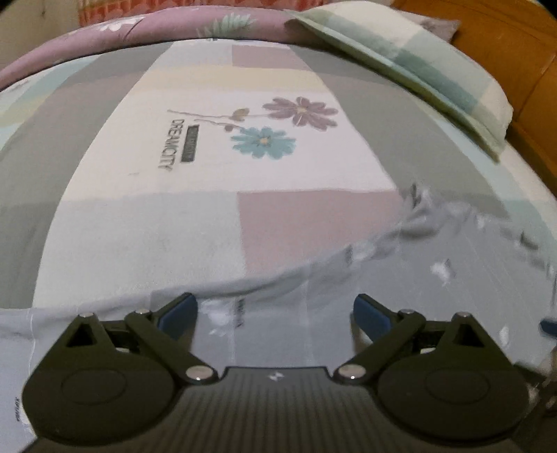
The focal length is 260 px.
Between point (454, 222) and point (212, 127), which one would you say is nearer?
point (454, 222)

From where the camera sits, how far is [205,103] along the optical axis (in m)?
0.322

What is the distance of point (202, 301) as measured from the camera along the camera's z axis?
0.497ft

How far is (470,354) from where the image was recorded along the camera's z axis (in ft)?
0.181

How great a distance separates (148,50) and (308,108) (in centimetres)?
51.8

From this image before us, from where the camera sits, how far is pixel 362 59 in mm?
586

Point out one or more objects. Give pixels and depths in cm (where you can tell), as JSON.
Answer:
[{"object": "bed sheet", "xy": [208, 146], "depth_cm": 26.0}, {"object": "wooden headboard", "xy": [504, 45]}]

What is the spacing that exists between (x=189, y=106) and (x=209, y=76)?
0.431ft

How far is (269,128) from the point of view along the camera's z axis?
0.301 metres

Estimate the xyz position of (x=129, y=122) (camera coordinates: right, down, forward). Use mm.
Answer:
(-189, -145, 272)

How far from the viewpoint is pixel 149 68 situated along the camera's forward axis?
1.326ft

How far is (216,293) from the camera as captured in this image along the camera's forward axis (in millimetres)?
153

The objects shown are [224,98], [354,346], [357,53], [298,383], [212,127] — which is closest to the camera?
[298,383]

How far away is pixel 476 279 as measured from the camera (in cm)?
19.7

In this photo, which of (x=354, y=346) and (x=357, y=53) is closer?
(x=354, y=346)

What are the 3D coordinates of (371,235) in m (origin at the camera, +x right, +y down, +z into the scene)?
(0.083, -0.001, 0.216)

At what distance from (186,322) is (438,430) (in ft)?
0.385

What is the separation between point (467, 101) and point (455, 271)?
0.498 m
